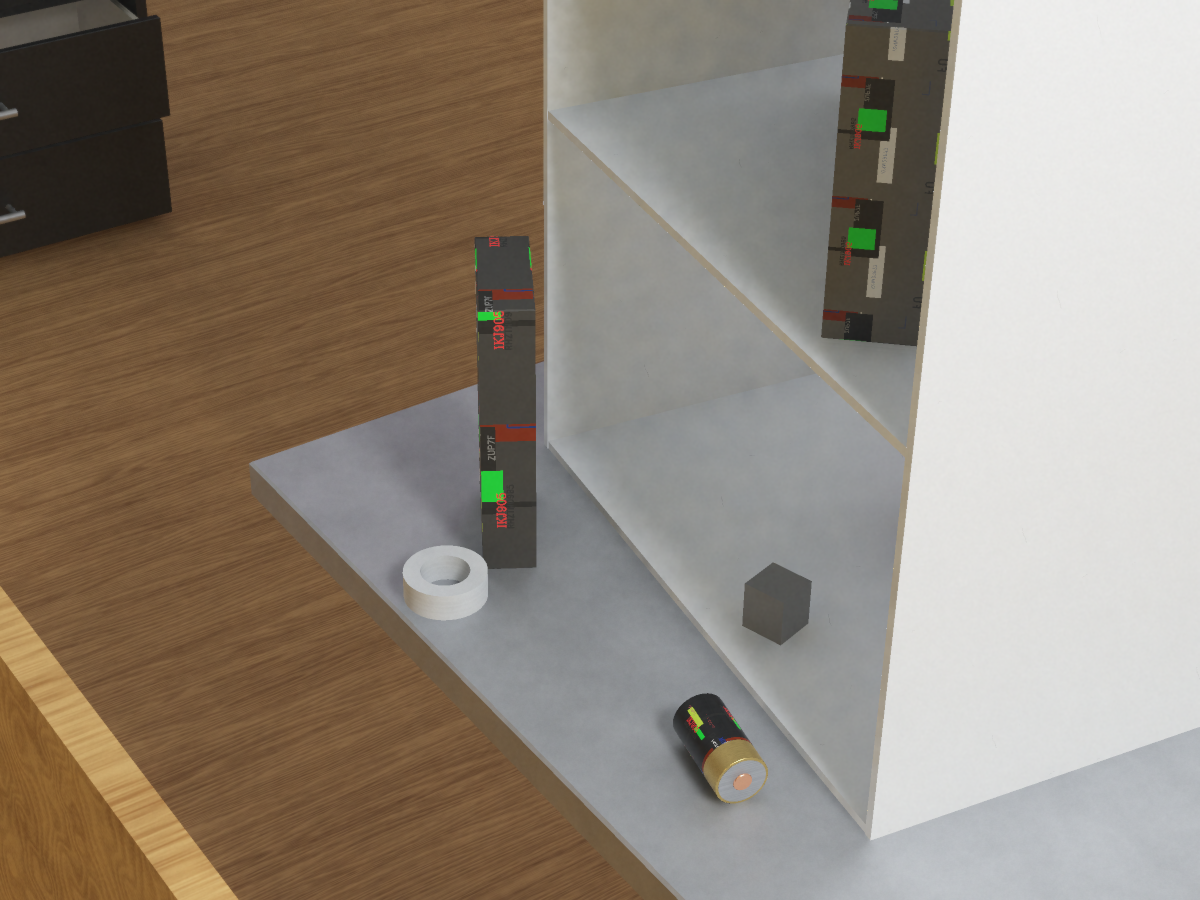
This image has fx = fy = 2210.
(1) At what distance from the camera does the box seen at (885, 168) appear?
A) 2.36 metres
B) 4.97 metres
C) 0.54 metres
D) 1.13 metres
Solution: D
(2) Does the battery seen at (720, 748) lie farther from the camera than point (953, 294)?
A) No
B) Yes
Solution: B
(3) Check whether the distance from the camera to the block seen at (776, 603) is below 3 metres.
A) Yes
B) No
Solution: A
(4) Point (886, 287) or point (871, 623): which one is nearer the camera?
A) point (886, 287)
B) point (871, 623)
Solution: A
(5) Of point (846, 31) and point (680, 47), which is a longer way from the camera?
A) point (680, 47)
B) point (846, 31)
Solution: A
